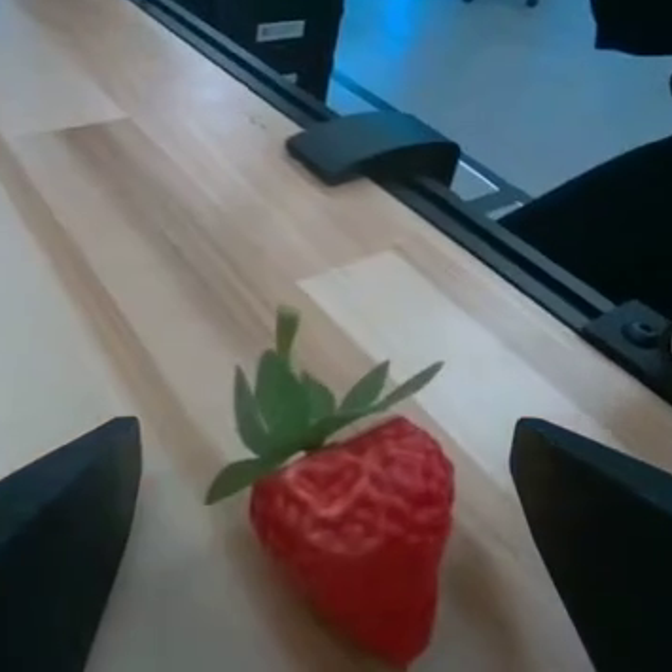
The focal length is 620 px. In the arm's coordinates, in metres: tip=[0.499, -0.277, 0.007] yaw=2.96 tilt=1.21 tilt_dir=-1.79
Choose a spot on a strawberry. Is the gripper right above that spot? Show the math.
Strawberry: at (351, 498)
Spot straight below the gripper: (339, 444)
Gap right in the image ~ -0.002 m
Gap up in the image ~ -0.021 m
Image right, in the arm's axes = (cos(yaw), sin(yaw)) = (cos(2.96), sin(2.96)) = (-0.984, 0.181)
Image up, in the arm's axes = (-sin(yaw), cos(yaw)) = (-0.181, -0.984)
Move = gap right * image right + gap up * image up = -0.002 * (-0.984, 0.181) + (-0.021) * (-0.181, -0.984) = (0.006, 0.020) m
Goal = tip + move = (0.499, -0.277) + (0.006, 0.020) = (0.505, -0.257) m
Length of the move = sqrt(0.006**2 + 0.020**2) = 0.021 m
Lined up (within 0.02 m)? 0.021 >= 0.02, so no
